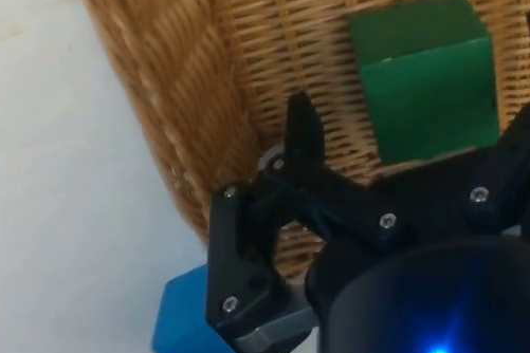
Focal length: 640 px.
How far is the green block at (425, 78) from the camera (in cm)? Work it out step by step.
Real size ≈ 4.9 cm
Opposite edges: (365, 93), (493, 62)
Size in the image = √((493 - 365)² + (93 - 62)²) = 132 px
Distance from the camera = focal length × real size / size in the image = 640 × 4.9 / 132 = 23.8 cm
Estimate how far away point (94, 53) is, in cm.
30.4
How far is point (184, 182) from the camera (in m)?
0.273
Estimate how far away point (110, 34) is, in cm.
22.4
